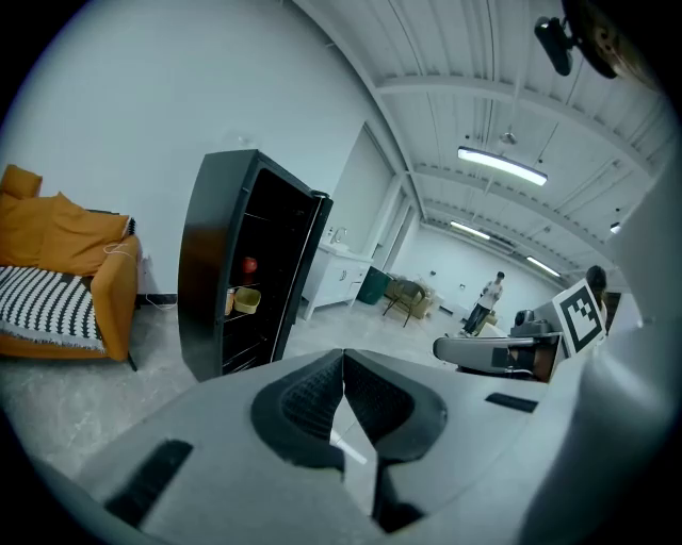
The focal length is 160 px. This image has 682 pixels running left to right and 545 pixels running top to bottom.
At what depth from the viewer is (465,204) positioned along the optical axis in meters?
3.240

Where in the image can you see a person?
(489, 298)

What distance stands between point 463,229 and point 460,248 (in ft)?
2.248

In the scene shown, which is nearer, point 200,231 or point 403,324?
point 200,231

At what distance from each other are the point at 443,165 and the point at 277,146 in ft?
9.683

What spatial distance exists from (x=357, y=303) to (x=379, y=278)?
0.564 meters

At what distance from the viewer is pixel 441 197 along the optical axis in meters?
3.539

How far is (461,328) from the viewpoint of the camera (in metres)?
3.689

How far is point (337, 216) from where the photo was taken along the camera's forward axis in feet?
7.272

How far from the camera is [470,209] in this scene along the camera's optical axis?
327.7 centimetres

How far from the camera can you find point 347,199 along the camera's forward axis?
2.257m

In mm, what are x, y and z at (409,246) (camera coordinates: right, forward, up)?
(2359, 5223, 903)

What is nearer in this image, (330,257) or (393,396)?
(393,396)

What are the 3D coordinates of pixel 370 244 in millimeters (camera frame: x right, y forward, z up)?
(611, 3257, 588)

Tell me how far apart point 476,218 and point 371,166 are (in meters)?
3.259

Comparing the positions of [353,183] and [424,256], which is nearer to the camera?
[353,183]

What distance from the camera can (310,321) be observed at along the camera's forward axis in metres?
1.615

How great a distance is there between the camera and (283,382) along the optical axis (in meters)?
0.061
